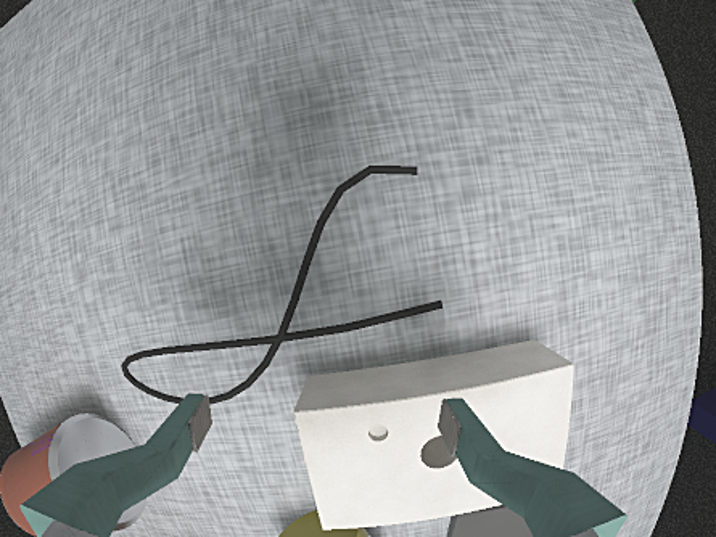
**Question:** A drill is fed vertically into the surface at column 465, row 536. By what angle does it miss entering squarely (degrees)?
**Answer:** 0°

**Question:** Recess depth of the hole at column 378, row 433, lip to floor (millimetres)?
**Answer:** 4 millimetres

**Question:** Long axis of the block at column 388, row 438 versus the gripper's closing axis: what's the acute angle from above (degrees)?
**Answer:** 11°

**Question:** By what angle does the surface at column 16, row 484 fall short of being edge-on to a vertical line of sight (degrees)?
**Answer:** 58°

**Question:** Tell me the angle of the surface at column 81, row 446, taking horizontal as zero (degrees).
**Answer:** 90°

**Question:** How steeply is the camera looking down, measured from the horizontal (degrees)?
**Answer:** 86°

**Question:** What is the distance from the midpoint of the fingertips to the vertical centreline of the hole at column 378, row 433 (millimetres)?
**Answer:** 29 millimetres

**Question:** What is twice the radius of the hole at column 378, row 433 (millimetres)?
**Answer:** 8 millimetres

